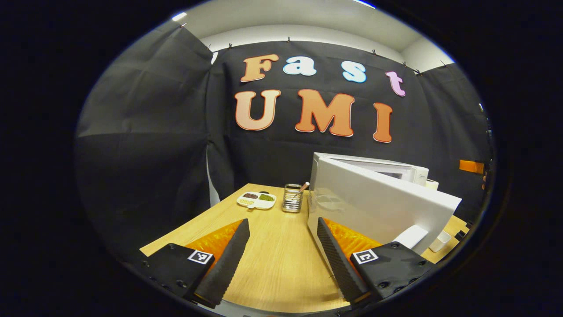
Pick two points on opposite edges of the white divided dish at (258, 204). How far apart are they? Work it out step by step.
Real size ~ 16.9 cm
Edges: (237, 198), (275, 202)
Size in the image = sqrt((275 - 237)**2 + (202 - 198)**2) = 38 px
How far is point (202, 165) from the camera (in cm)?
94.2
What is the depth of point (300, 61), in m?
0.785
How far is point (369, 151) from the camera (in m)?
0.786
